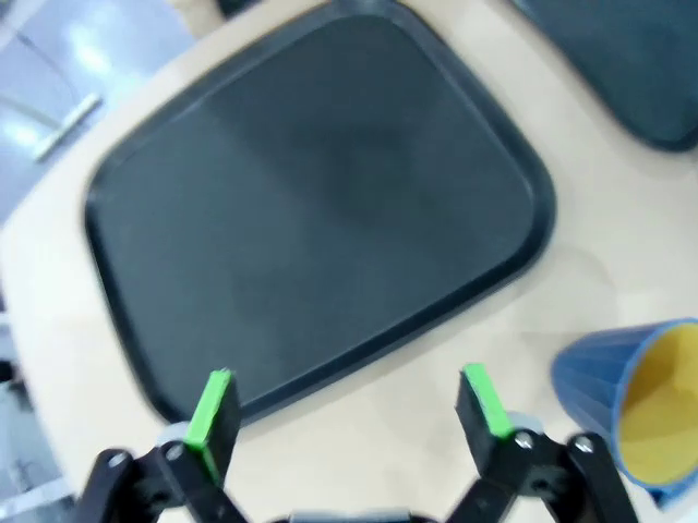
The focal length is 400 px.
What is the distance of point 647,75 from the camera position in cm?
24.2

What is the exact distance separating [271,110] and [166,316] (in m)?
0.18

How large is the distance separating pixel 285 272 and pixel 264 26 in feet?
0.75

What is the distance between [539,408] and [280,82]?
1.031ft

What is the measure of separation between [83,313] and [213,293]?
151 millimetres

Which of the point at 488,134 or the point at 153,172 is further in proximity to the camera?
the point at 153,172

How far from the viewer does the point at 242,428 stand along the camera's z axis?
10.74 inches

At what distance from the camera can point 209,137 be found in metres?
0.30

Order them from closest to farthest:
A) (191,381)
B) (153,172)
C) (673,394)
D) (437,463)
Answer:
(673,394), (437,463), (191,381), (153,172)

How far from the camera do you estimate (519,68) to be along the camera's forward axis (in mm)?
265

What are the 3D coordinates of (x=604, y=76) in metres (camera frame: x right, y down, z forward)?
(0.212, -0.158, 0.249)

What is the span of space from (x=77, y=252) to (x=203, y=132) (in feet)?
0.56

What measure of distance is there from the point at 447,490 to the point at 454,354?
3.93 inches

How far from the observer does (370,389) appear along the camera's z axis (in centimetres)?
26.0

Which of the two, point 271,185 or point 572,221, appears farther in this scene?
point 271,185

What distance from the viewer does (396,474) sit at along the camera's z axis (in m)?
0.25

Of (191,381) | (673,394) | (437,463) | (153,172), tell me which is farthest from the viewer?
(153,172)

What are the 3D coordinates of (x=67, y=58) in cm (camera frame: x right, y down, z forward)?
(-150.9, -113.1, 151.1)

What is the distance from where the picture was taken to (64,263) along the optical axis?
32.1cm

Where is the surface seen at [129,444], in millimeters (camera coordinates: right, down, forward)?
(-194, 156, 289)

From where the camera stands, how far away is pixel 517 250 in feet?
0.81

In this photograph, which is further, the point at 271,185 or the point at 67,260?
the point at 67,260

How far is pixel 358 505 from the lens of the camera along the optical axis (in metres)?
0.25
